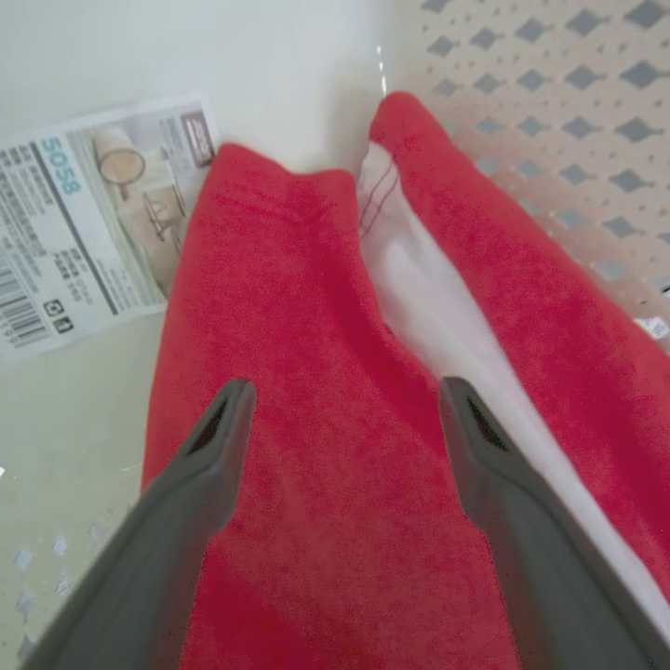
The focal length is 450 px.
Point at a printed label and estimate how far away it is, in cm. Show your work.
Position in the image: (46, 222)
Opposite edges: (49, 127), (103, 329)
Span in pixels = sqrt((103 - 49)**2 + (329 - 127)**2) = 209 px
Physical span ~ 6.3 cm
Distance = focal length * physical span / span in pixels = 450 * 6.3 / 209 = 13.6 cm
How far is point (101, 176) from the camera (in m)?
0.139
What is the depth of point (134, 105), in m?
0.136
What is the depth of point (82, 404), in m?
0.164
